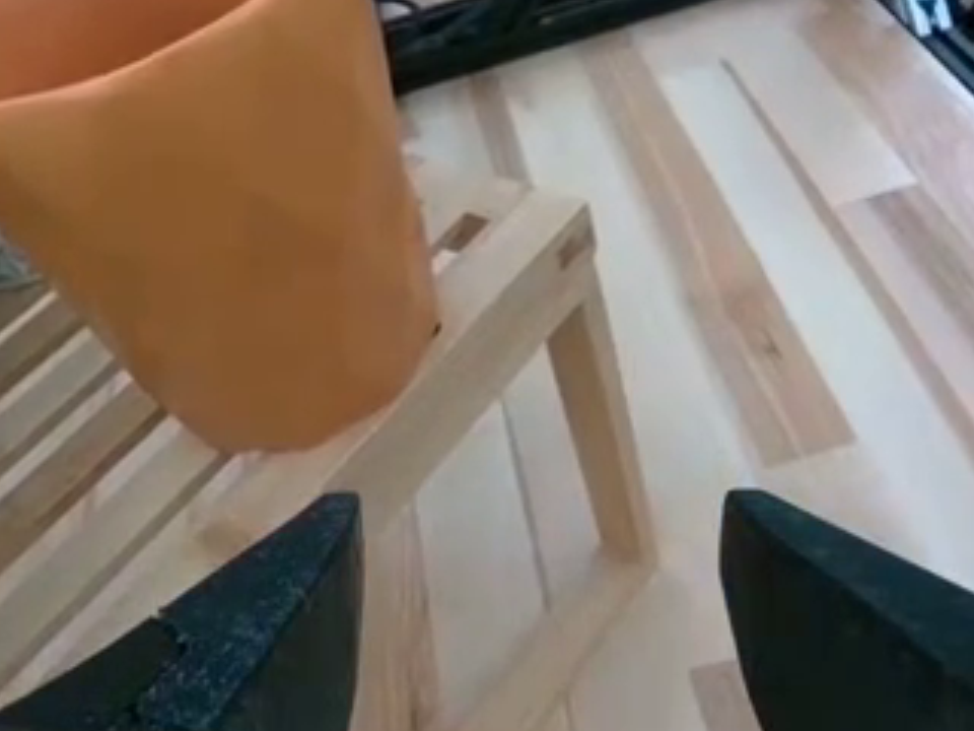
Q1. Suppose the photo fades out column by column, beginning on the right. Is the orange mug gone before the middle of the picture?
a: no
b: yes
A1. a

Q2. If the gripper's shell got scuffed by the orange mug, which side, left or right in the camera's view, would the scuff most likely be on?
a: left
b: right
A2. a

